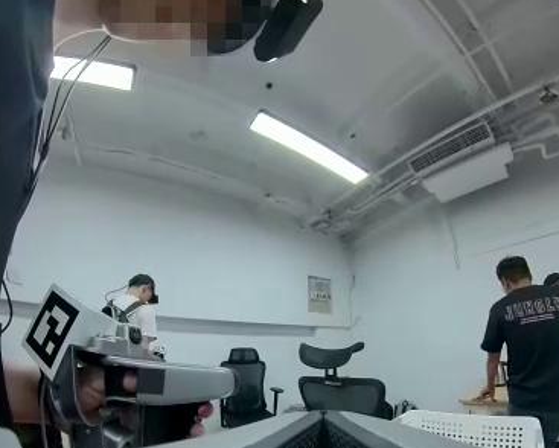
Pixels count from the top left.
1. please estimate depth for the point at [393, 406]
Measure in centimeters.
224.1 cm.
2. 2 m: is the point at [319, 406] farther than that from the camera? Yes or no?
No.
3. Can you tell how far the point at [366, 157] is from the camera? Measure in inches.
115.5 in.
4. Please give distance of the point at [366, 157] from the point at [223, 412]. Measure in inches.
137.3 in.
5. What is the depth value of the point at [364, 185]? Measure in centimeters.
315.2 cm.
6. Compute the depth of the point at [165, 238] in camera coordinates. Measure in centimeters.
270.7 cm.
